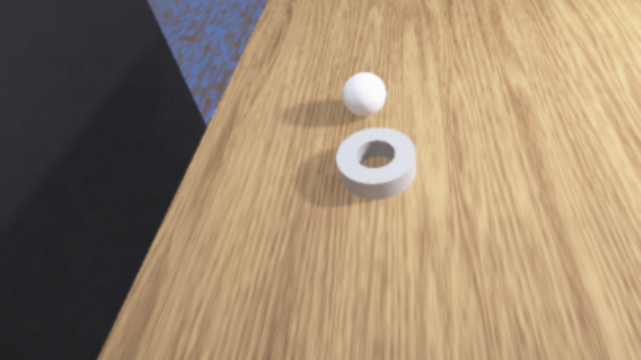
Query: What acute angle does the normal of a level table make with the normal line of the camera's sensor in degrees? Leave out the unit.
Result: 44
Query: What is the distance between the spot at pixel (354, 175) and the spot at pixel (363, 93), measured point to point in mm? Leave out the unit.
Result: 87
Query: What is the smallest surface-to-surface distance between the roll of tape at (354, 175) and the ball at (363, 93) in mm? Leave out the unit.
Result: 28
